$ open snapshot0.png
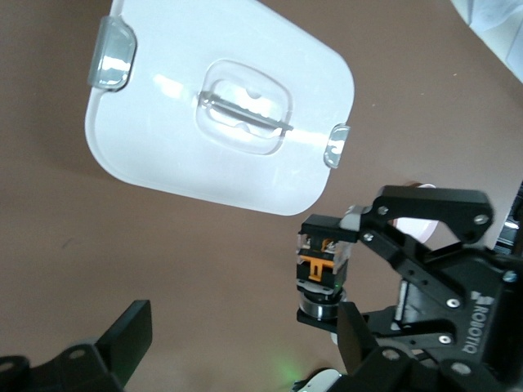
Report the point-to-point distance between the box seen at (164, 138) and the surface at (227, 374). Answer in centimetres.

56.4

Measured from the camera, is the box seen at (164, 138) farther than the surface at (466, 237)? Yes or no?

yes

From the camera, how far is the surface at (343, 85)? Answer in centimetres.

43.6

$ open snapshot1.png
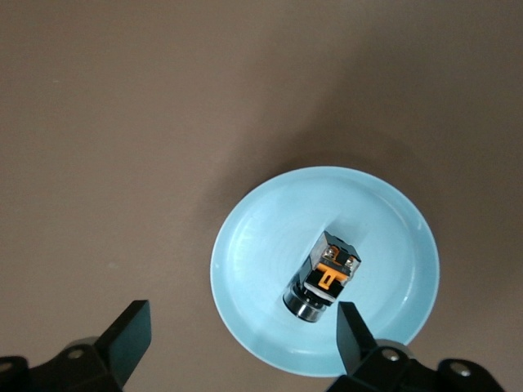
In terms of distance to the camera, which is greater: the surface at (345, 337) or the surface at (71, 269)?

surface at (71, 269)

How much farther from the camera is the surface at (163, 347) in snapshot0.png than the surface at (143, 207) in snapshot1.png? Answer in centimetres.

31.4

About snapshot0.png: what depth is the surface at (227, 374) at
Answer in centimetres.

68.5

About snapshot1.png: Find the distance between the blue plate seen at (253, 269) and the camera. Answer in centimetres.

27.2

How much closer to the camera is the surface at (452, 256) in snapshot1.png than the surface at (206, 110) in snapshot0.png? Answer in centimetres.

9.4

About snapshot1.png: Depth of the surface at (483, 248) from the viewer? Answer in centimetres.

26.0

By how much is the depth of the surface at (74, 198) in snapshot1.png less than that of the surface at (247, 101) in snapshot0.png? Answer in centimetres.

9.9

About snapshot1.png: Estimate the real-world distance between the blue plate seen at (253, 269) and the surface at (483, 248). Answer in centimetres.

19.2

